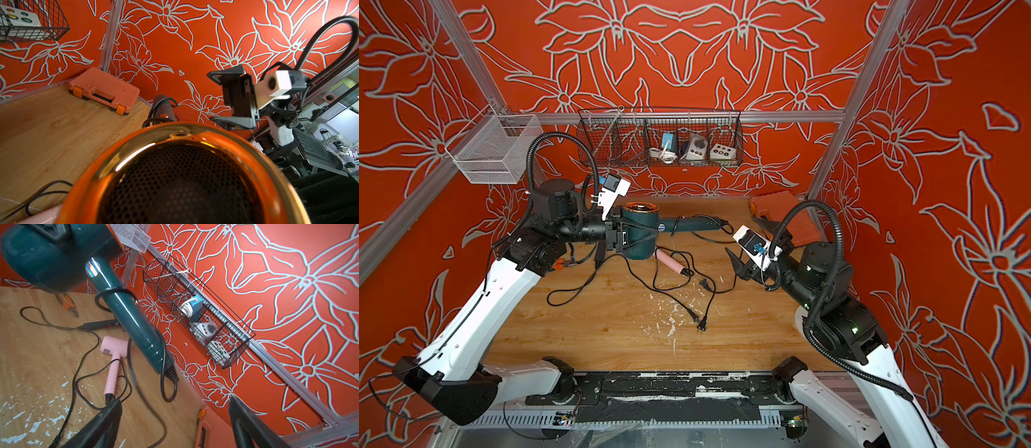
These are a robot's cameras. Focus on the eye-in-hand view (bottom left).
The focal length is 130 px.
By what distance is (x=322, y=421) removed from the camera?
478 mm

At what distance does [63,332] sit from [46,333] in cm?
4.8

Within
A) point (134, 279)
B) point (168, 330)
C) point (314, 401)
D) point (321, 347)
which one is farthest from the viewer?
point (134, 279)

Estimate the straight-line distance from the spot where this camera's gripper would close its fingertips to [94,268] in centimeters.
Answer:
16.8

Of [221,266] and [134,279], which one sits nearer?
[221,266]

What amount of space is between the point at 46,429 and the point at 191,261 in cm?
76.7

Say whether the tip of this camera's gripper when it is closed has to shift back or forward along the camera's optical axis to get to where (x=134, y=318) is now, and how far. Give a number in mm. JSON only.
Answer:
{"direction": "forward", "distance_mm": 60}

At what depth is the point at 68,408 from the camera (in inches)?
14.59

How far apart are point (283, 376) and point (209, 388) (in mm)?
336

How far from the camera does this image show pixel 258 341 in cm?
53.0

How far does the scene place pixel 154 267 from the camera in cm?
75.5

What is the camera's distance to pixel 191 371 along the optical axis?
74.2 centimetres

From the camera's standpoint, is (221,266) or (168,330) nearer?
(221,266)

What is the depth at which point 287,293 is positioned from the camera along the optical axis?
0.455 metres

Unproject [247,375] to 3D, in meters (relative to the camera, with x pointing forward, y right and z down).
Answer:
(0.587, 0.338, 0.184)

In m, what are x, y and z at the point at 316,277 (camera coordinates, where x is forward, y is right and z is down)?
(0.407, 0.458, -0.169)

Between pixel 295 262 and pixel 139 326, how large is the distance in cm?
57.3

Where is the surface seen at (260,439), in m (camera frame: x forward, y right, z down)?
(0.063, 0.042, 0.049)

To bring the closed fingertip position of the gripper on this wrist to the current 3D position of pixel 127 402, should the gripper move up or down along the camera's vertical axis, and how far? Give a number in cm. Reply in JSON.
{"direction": "down", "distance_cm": 19.1}

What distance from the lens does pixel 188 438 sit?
0.509 m

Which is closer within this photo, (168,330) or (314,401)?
(314,401)

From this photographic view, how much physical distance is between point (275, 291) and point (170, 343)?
22.06 inches

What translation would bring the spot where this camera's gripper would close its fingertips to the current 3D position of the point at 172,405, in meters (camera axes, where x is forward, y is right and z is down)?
(0.474, -0.016, 0.254)

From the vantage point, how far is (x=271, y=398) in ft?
1.825

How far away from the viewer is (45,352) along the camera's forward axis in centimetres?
43.3

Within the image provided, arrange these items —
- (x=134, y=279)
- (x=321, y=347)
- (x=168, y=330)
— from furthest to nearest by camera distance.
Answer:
1. (x=134, y=279)
2. (x=168, y=330)
3. (x=321, y=347)

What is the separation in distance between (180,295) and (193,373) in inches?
16.61
